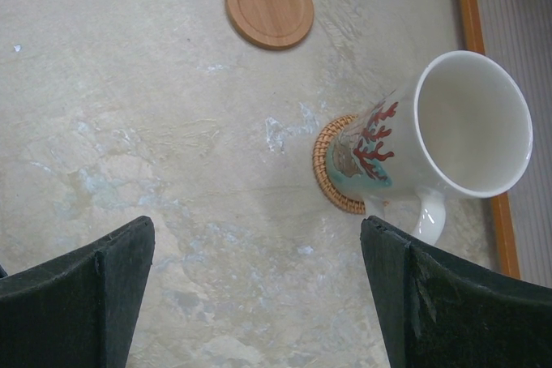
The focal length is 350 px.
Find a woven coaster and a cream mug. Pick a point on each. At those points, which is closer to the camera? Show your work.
Woven coaster: at (348, 205), depth ~ 34.0 cm
Cream mug: at (437, 145), depth ~ 28.7 cm
Comparison: 28.7 < 34.0
Closer to the camera: cream mug
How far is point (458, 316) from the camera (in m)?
0.08
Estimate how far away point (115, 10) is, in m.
0.31
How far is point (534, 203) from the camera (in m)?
0.40
